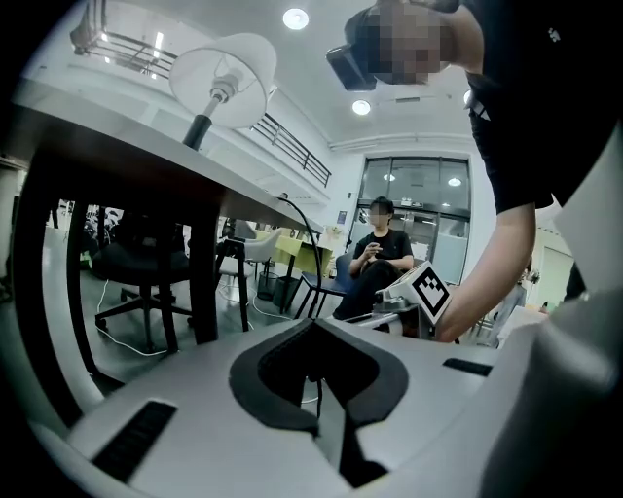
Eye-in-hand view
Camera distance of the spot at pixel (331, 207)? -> 198.0 in
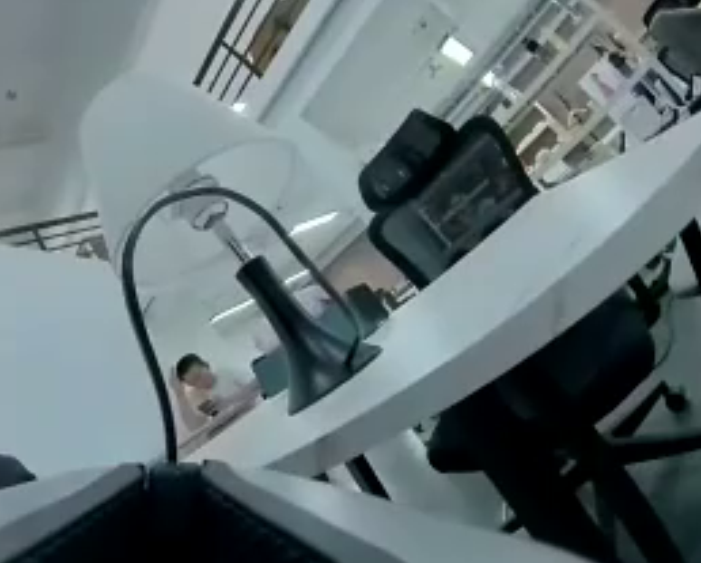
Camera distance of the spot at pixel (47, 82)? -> 155.4 in
